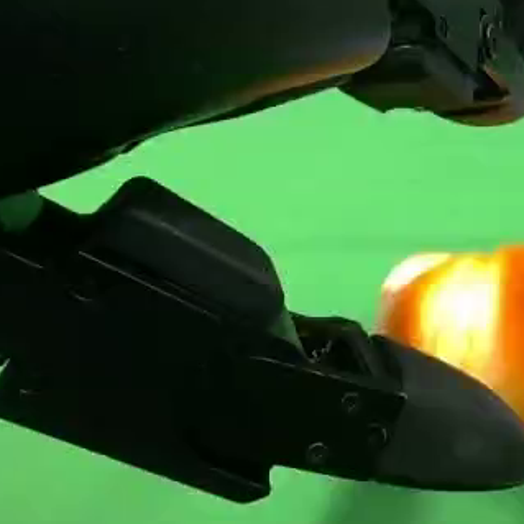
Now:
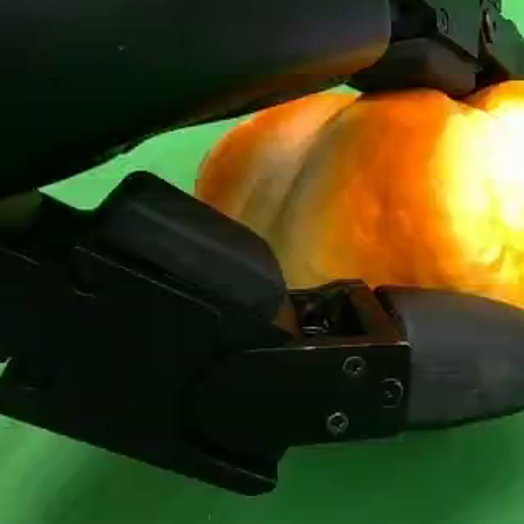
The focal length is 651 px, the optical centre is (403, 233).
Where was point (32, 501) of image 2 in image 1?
out of view
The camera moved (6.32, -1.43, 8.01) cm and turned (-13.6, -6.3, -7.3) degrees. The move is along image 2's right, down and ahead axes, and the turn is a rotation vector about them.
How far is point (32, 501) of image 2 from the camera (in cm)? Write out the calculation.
Match in image 1: out of view, so can't triangulate
Depth ≈ 12.3 cm
